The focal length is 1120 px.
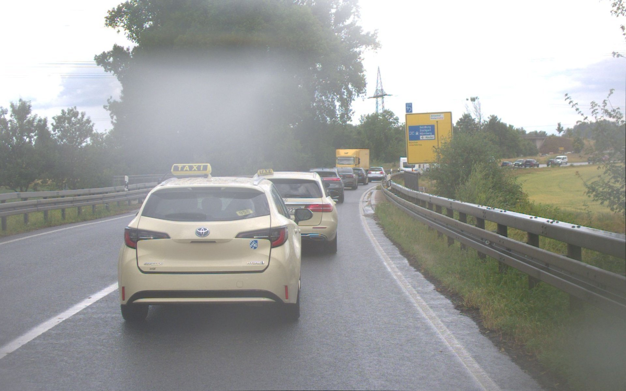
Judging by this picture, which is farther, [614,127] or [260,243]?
[614,127]

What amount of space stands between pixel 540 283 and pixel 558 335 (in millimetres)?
2994

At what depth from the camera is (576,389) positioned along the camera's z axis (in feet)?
25.1

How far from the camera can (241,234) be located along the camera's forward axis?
10.2m

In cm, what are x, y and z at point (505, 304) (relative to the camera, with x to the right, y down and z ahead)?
(201, 116, 1151)

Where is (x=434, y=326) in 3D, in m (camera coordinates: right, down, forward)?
(1.21, 1.32, 10.95)

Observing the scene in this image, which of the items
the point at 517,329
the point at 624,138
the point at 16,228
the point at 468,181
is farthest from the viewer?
the point at 468,181

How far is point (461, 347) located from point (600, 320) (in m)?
1.29

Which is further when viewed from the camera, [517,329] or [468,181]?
[468,181]

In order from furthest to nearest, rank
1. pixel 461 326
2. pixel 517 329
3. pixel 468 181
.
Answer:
pixel 468 181
pixel 461 326
pixel 517 329

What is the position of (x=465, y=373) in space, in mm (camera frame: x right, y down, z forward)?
(1165, 1365, 8417)

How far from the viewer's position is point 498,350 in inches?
378

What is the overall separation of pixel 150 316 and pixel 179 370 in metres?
1.67

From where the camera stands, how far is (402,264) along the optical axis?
59.1 ft

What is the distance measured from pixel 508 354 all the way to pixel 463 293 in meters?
4.09

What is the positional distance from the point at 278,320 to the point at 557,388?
3536mm

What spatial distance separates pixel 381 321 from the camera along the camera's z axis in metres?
11.5

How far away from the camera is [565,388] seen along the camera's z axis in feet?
25.6

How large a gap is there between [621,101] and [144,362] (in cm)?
757

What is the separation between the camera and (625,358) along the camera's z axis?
27.9 ft

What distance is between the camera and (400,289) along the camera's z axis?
1435 centimetres

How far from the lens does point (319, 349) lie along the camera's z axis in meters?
9.71
